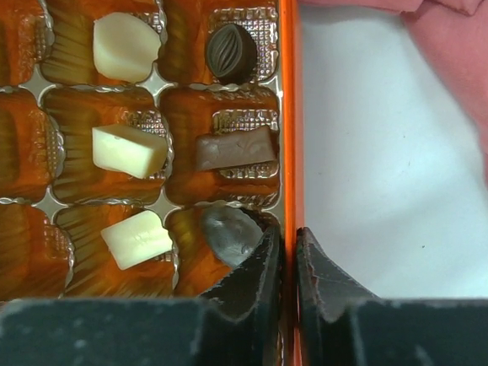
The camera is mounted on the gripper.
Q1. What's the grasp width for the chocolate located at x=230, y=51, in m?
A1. 0.022 m

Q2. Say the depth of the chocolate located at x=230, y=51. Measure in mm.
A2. 156 mm

